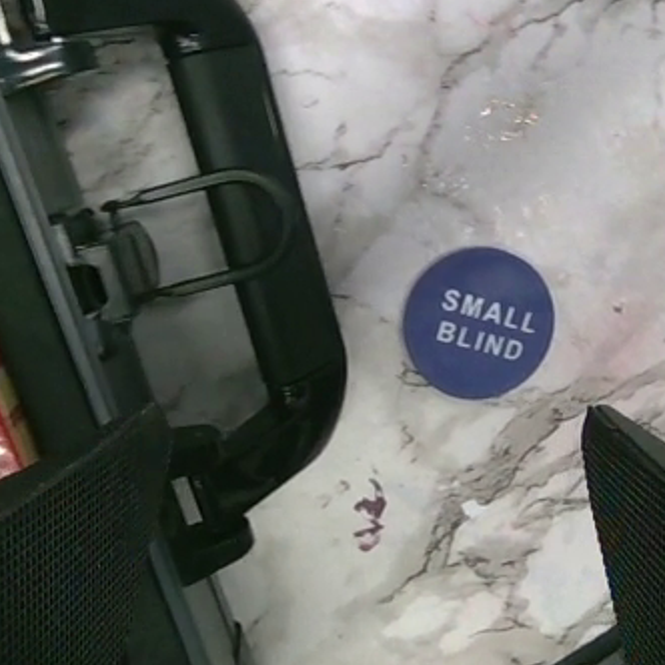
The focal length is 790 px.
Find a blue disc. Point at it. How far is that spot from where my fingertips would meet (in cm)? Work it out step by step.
Where the fingertips would meet: at (373, 421), depth ≈ 14.9 cm
Blue disc: at (479, 307), depth ≈ 24.2 cm
Forward = object depth − fingertip depth = 24.2 − 14.9 = 9.3 cm
Right of the fingertips ≈ 2.8 cm
Down from the fingertips ≈ -2.3 cm
Total distance = √(forward² + right² + down²) = √(9.3² + 2.8² + (-2.3)²) = 10.0 cm
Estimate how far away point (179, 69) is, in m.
0.19
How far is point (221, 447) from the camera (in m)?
0.20
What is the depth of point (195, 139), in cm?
19.8
